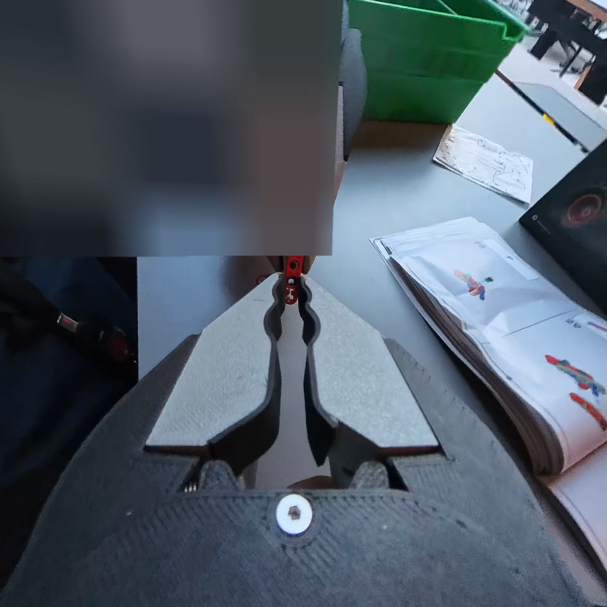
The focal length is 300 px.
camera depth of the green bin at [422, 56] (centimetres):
31.6
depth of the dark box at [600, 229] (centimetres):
26.3
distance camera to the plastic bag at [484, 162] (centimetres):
37.2
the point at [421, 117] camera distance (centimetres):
38.4
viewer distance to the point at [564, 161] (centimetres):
41.9
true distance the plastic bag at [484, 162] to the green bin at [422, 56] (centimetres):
13.8
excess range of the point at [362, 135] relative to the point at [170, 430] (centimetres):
28.3
